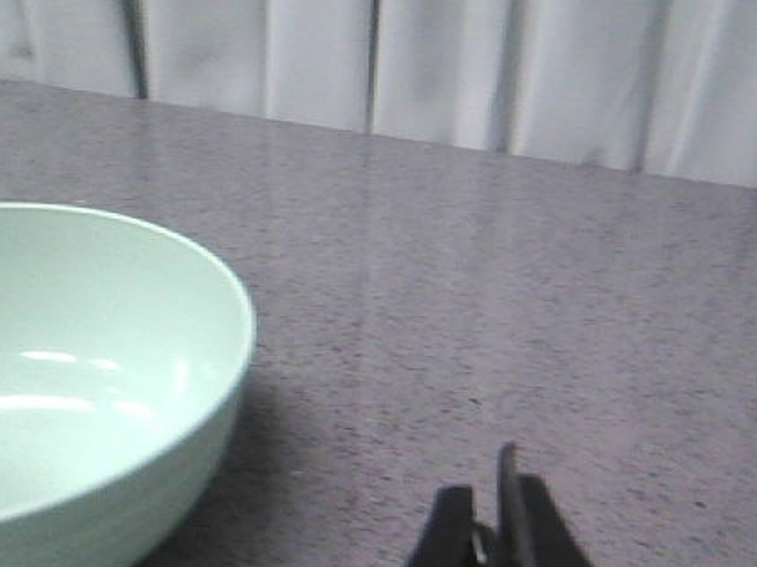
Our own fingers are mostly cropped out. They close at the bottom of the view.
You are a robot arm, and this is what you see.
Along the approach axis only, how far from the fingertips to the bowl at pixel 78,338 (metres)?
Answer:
roughly 0.286 m
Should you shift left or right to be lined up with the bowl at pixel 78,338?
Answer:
left
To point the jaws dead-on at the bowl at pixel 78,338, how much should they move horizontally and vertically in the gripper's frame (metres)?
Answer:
0.191 m to the left, then 0.089 m down
